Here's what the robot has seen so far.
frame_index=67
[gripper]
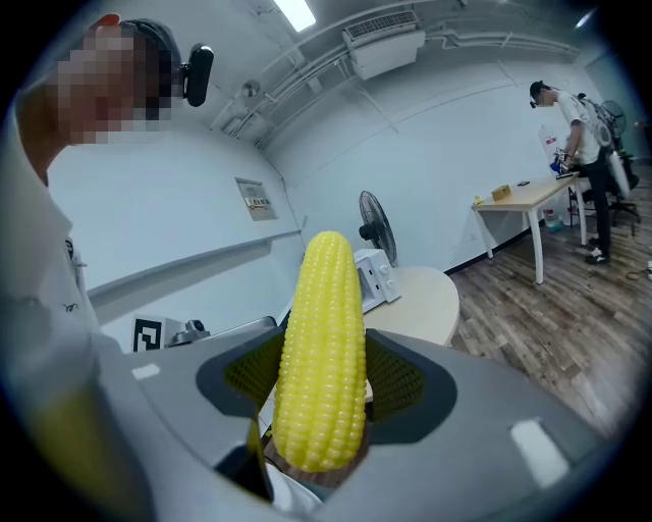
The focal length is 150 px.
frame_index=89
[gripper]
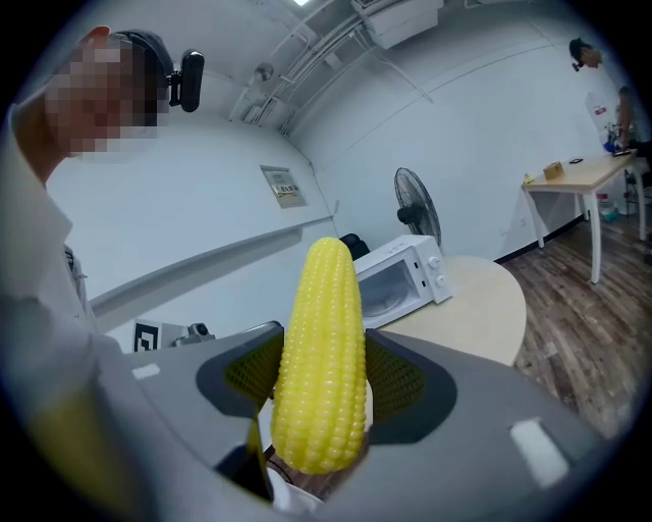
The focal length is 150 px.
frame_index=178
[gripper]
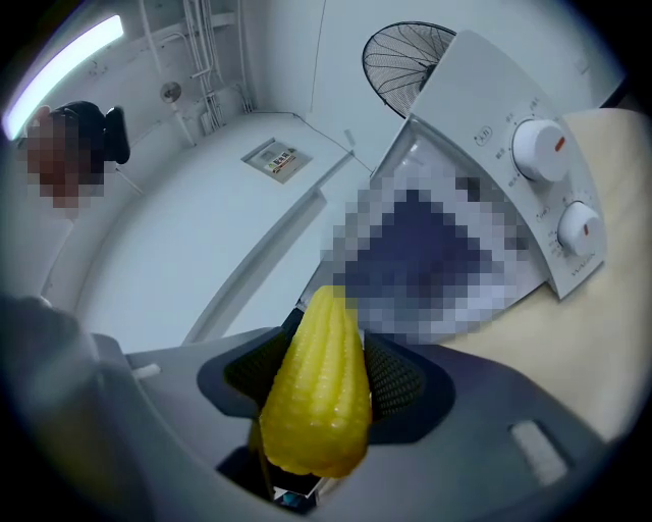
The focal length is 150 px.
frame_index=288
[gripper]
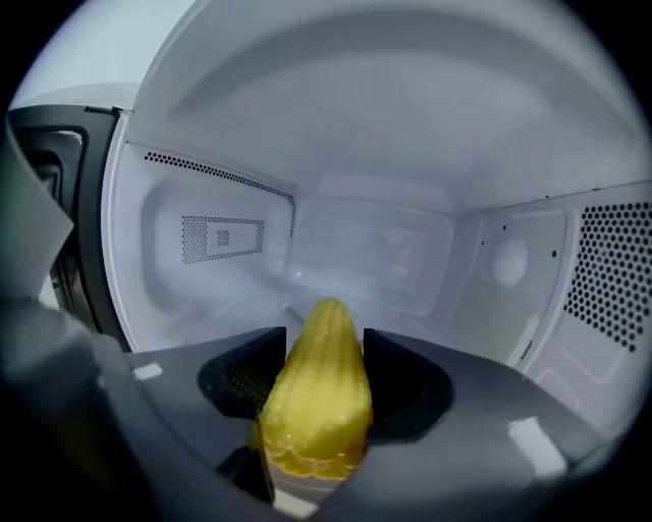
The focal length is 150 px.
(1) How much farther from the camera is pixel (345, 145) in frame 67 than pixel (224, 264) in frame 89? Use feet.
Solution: 2.7 ft
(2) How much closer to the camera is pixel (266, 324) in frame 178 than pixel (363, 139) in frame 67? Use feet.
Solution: 2.5 ft
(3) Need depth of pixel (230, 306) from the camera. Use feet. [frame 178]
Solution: 3.2 ft
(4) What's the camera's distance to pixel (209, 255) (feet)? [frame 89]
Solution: 3.0 ft
